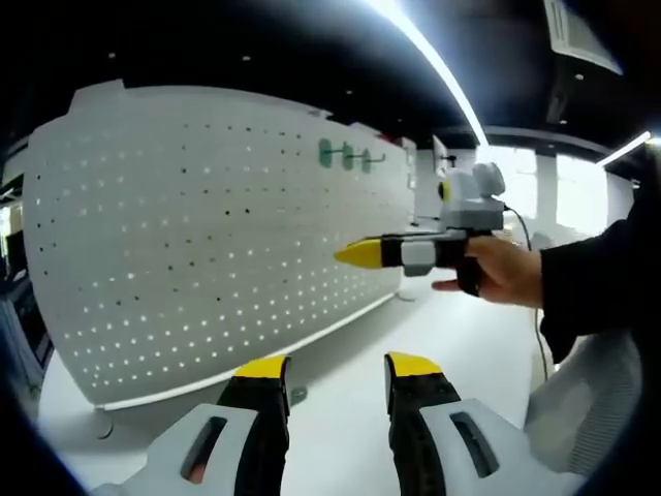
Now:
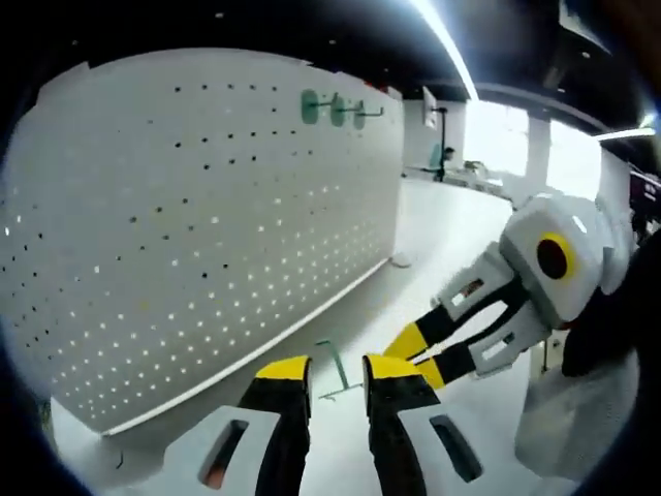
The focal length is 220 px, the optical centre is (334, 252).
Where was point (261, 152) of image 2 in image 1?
[280, 185]
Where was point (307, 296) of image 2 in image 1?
[306, 318]
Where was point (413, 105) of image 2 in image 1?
[425, 155]
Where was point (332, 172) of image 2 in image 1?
[338, 209]
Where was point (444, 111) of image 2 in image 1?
[454, 159]
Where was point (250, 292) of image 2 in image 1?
[253, 304]
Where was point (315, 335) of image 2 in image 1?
[312, 355]
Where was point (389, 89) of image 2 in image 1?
[403, 140]
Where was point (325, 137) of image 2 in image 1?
[337, 180]
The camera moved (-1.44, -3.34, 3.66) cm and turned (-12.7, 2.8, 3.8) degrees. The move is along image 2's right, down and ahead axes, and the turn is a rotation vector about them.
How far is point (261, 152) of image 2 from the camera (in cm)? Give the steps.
Match in image 1: (280, 185)
Lens distortion: too large to triangulate
Depth by eye ≈ 20.0 cm
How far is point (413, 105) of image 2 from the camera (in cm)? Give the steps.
Match in image 1: (425, 155)
Lens distortion: too large to triangulate
Depth by eye ≈ 367.7 cm
